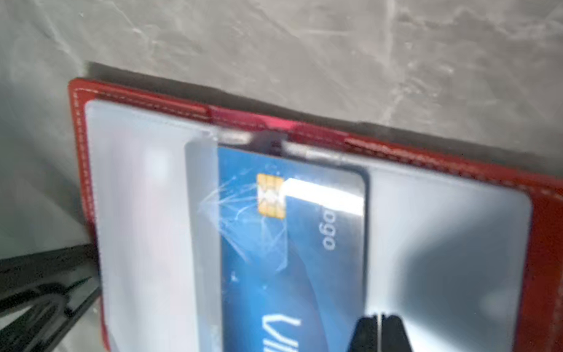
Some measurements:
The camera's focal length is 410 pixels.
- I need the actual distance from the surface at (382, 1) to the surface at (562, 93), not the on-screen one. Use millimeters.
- Roughly 44 millimeters in a straight line.
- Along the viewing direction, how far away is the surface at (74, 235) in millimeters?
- I'd say 191 millimeters.
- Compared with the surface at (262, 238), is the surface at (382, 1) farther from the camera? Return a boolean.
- false
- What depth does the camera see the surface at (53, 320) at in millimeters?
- I'd estimate 173 millimeters.
